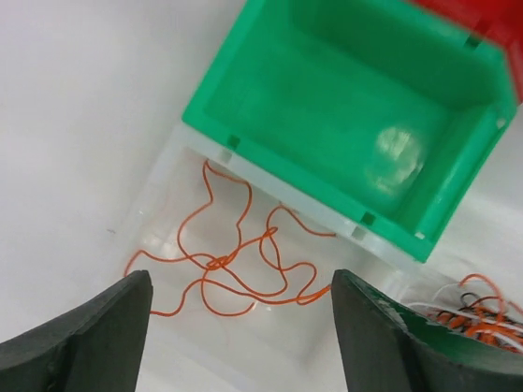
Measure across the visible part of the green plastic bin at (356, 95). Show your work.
Physical size ≈ 18.2 cm
Opposite edges: (236, 23), (480, 167)
Apparent size = √((480 - 236)² + (167 - 23)²) = 283 px
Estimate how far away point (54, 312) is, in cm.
33.3
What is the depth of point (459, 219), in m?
0.299
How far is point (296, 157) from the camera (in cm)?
30.5
